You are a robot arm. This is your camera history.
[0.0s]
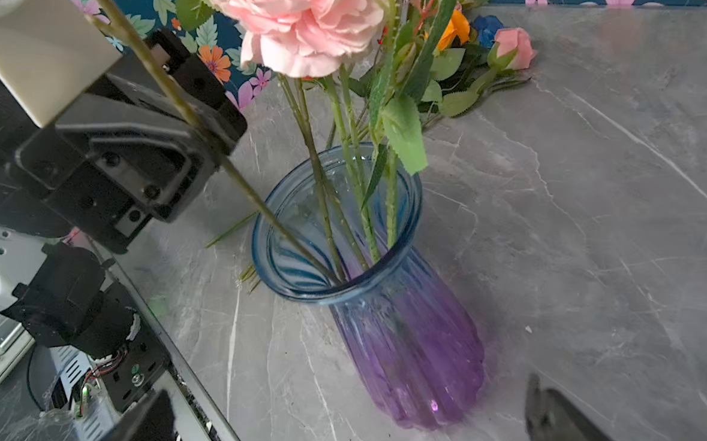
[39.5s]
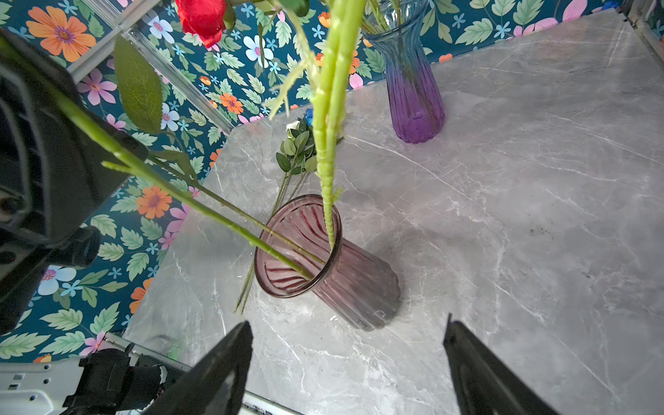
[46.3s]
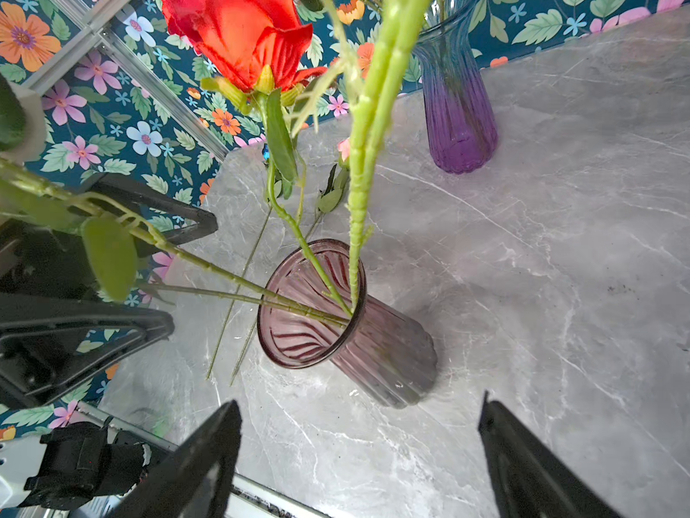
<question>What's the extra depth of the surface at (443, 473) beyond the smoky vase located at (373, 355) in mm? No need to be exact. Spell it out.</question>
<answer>fifty-six millimetres</answer>
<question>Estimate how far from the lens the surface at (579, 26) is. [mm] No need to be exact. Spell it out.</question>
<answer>four hundred seventy-nine millimetres</answer>
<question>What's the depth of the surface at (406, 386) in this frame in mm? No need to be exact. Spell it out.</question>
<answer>three hundred two millimetres</answer>
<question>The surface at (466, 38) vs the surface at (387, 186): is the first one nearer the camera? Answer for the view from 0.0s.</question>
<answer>no</answer>
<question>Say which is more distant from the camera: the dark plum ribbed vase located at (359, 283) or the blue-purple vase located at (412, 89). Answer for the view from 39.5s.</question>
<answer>the blue-purple vase</answer>
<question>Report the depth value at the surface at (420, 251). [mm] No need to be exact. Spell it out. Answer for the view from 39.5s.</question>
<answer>three hundred seventy-nine millimetres</answer>
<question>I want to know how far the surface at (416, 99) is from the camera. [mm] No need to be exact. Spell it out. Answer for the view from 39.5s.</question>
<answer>four hundred nineteen millimetres</answer>
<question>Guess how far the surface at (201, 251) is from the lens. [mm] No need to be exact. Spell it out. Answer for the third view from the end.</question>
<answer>five hundred ninety-four millimetres</answer>
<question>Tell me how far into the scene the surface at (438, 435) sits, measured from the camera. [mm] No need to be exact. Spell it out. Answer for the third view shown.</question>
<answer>three hundred twenty-four millimetres</answer>
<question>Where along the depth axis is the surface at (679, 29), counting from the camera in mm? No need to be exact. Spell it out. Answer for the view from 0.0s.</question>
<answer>four hundred ninety-seven millimetres</answer>
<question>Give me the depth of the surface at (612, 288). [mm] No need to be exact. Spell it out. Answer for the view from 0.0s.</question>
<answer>three hundred fifty-eight millimetres</answer>
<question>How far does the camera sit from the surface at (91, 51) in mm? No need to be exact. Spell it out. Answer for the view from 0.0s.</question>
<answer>one hundred seventy-eight millimetres</answer>
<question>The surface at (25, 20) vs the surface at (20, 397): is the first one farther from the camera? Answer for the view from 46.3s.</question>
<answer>yes</answer>
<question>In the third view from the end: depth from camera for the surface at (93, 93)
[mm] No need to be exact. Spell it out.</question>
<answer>one hundred seventy-eight millimetres</answer>
